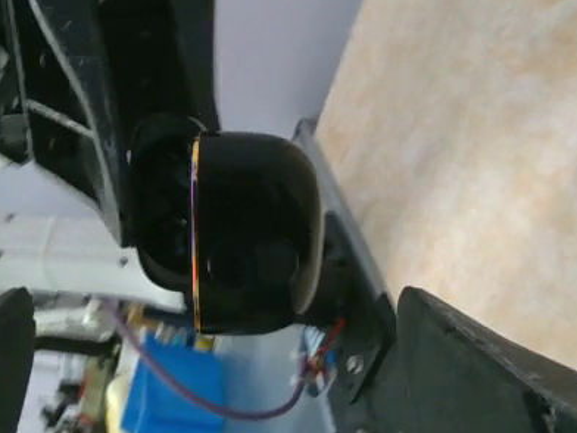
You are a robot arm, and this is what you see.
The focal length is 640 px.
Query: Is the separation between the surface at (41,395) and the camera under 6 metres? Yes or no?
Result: Yes.
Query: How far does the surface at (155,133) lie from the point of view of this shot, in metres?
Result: 0.172 metres.
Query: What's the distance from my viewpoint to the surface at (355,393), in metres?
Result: 0.499 metres.
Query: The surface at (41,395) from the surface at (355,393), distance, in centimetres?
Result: 298.1 centimetres.
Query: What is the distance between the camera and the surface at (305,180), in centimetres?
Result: 14.6 centimetres.
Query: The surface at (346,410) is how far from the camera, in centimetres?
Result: 51.5 centimetres.
